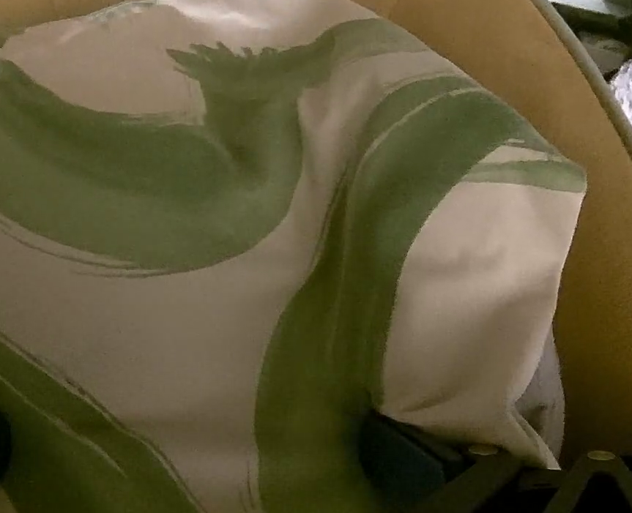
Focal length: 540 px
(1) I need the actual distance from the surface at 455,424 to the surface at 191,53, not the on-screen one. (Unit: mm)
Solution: 134
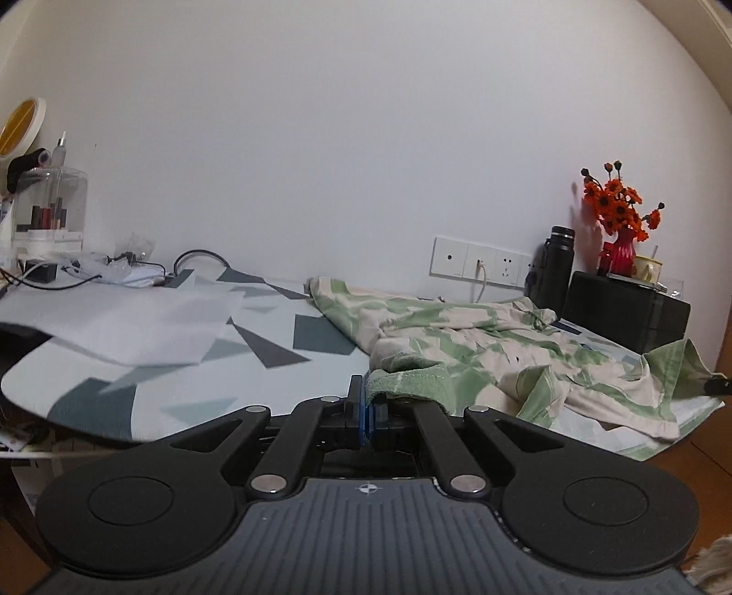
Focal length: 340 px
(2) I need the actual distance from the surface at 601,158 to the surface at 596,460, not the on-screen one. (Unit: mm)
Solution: 1173
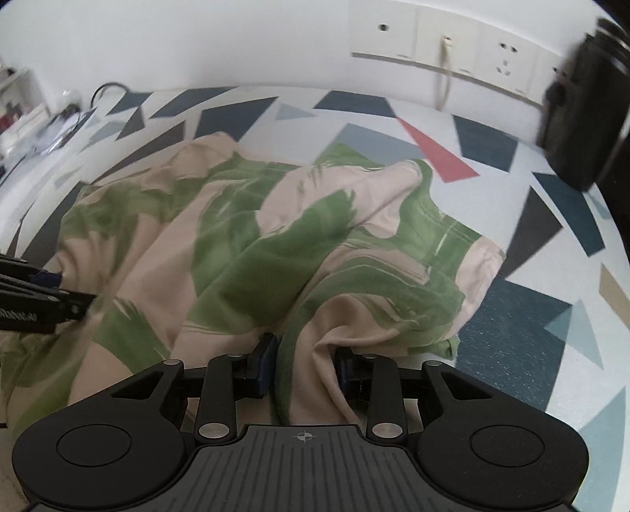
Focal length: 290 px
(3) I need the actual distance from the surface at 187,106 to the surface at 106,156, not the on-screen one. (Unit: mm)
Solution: 151
